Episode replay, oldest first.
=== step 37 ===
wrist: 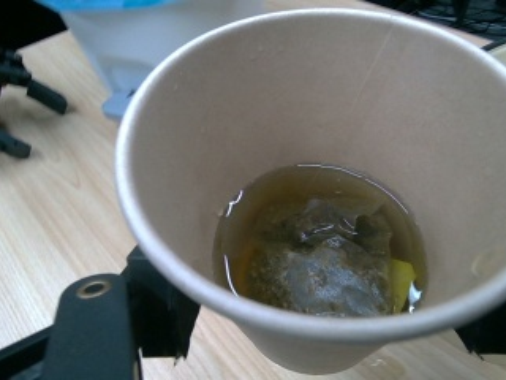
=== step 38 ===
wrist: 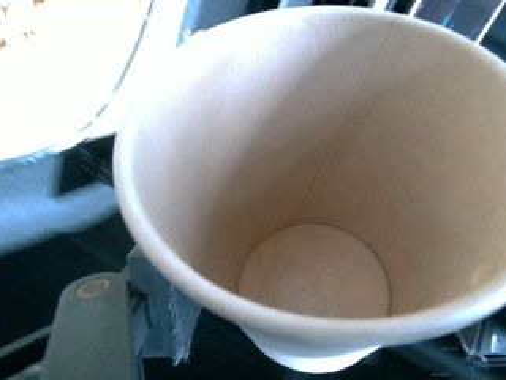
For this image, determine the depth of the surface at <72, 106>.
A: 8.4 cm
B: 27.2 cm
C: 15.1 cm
C
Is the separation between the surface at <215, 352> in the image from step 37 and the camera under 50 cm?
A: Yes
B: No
A
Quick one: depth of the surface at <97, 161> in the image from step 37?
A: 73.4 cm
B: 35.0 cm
B
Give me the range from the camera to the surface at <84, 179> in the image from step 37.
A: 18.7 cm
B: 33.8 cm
B
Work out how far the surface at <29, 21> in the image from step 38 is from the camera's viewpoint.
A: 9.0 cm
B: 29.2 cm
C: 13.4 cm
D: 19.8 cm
C
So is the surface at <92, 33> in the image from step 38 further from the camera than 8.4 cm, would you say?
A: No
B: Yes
B
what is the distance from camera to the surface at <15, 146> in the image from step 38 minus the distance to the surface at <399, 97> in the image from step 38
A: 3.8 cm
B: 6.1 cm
B
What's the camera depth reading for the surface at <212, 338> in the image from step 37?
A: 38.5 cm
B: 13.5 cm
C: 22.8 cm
C
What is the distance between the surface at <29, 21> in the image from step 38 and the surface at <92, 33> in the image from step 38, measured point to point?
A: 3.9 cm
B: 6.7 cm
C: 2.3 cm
C
